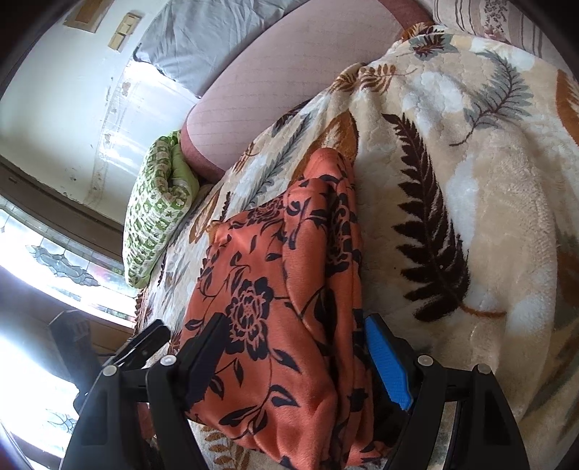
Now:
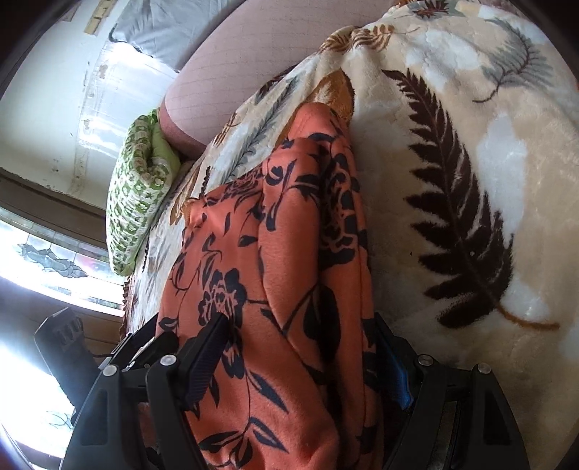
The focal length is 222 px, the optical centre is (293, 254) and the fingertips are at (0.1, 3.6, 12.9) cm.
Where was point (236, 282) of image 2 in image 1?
[265, 286]
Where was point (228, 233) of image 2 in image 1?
[254, 251]
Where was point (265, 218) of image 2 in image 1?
[287, 240]
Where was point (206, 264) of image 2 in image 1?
[235, 275]
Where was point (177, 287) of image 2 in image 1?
[205, 294]
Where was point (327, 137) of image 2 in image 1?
[334, 179]
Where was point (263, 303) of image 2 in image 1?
[286, 298]
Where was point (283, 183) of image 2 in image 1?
[300, 215]
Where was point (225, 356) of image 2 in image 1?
[250, 344]
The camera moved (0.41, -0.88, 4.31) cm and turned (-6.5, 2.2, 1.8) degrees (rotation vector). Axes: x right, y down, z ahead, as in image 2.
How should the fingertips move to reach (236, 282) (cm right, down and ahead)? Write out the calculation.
Same point in image 1: (265, 286)
Lens distortion: small
Without the rotation = (265, 286) rotated by (6.5, -2.2, -1.8) degrees = (257, 262)
Disparity in x = 257 - 236 = 21 px
Pixels from centre = 257 - 293 = -36 px
Depth = (focal length * move right - pixels from centre * move ahead) / disparity = (222 * 0.41 - (-36) * 4.31) / 21 = (91.02 - (-155.16)) / 21 = 246.18 / 21 = 11.7 cm
Right of the camera = (x - centre x) * depth / focal length = (236 - 293) * 11.7 / 222 = -3.0 cm
Down from the camera = (y - centre y) * depth / focal length = (282 - 254) * 11.7 / 222 = 1.5 cm
Offset = (right, down, depth) - fingertips = (-3.0, 1.5, 11.7) - (0.1, 3.6, 12.9) = (-3.1, -2.1, -1.2) cm
Between the fingers? no
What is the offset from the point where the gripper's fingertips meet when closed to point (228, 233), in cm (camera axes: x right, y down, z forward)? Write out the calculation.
Same point in image 1: (254, 251)
Lens distortion: too large to triangulate
Estimated depth ≈ 15.4 cm
Right of the camera ≈ -4.7 cm
Down from the camera ≈ -1.5 cm
Offset = (right, down, depth) - fingertips = (-4.7, -1.5, 15.4) - (0.1, 3.6, 12.9) = (-4.8, -5.1, 2.5) cm
Between the fingers? no
